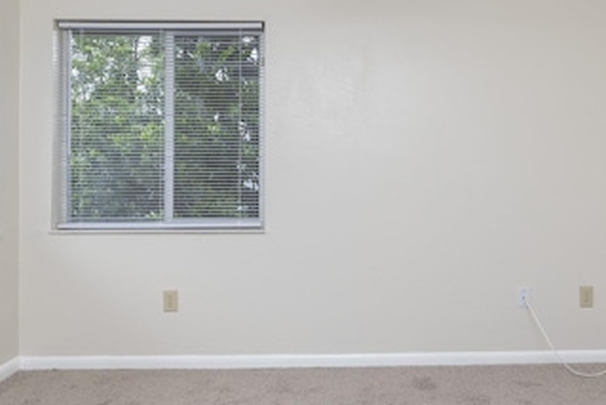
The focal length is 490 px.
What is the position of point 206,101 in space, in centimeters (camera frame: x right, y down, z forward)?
(-51, -57, 280)

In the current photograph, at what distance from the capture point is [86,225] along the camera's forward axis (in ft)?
9.47

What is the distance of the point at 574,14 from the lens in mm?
2517

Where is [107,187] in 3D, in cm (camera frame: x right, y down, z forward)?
(-105, -9, 288)

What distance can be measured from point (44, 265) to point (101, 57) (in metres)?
1.17

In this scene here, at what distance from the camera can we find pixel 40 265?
2877 millimetres

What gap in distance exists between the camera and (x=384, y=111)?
2647 mm

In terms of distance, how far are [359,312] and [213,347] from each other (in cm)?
82

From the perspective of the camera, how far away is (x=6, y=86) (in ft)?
9.05

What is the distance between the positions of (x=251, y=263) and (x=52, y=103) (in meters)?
1.37

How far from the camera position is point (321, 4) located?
2646 millimetres

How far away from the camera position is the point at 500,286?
2.63 m

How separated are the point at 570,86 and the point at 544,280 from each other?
1099 mm

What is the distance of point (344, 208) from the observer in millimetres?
2697

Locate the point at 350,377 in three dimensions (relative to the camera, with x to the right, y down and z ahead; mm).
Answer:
(269, 902, 2563)

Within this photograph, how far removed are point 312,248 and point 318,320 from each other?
0.40 m

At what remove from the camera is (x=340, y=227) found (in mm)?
2704

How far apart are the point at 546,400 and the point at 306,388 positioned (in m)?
1.14
